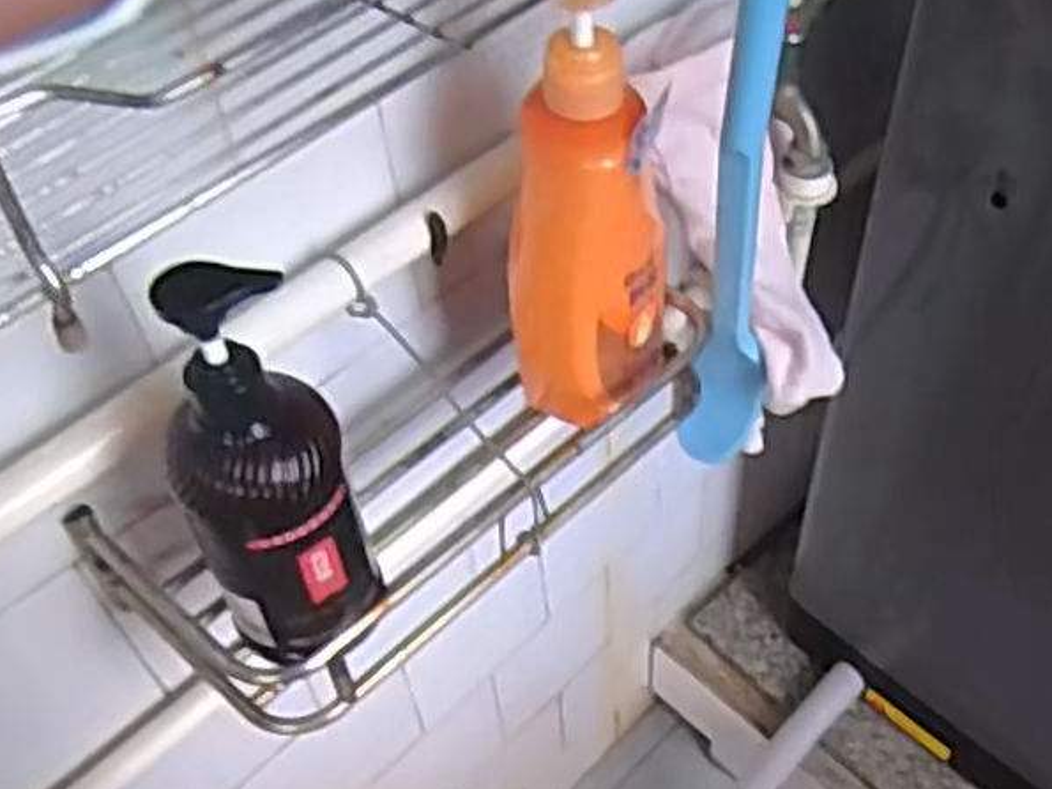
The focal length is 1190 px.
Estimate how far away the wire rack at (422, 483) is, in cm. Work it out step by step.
Edges: (148, 294), (681, 399)
Physical size ~ 29.1 cm
Size in the image = sqrt((681 - 148)**2 + (399 - 294)**2) = 543 px
Distance = focal length * physical size / size in the image = 1190 * 29.1 / 543 = 63.8 cm
